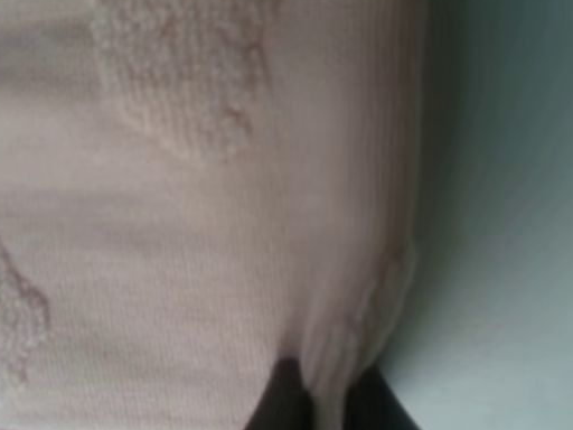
1. How much distance separates the camera from the pink towel near <155, 228> (millimetres)? Roughly is fine.
119 mm
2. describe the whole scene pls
A pale pinkish fabric with fine ribbing and textured looped patches fills the left and middle of the view. A smooth, blurry greenish-grey surface takes up the right side. Dark gripper tips show at the bottom, right where the cloth's edge bunches up.
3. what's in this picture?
A close-up of a pinkish-beige knit cloth with raised fuzzy patches, next to a plain pale green-grey surface, with dark gripper tips at the bottom edge.
4. How far is the pink towel near <155, 228> from the point at <543, 197> (millimetres)? Roughly is fine.
65 mm
5. How far back from the lens is the point at <137, 367> (millimetres)? Roughly is fine.
129 mm
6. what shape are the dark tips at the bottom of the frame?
Tapered, roughly triangular
